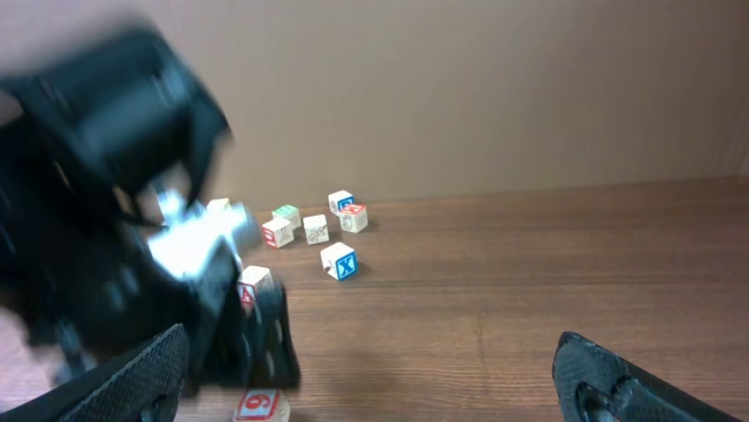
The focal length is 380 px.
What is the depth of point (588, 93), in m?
0.550
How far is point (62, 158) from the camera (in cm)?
15.3
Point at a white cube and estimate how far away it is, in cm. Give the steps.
Position in the image: (336, 256)
Endpoints: (332, 245), (347, 276)
Span in the image = √((347 − 332)² + (276 − 245)²) = 34 px
Real span ≈ 4.2 cm
Depth = focal length × real span / span in the image = 380 × 4.2 / 34 = 46.9 cm
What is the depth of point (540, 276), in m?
0.416
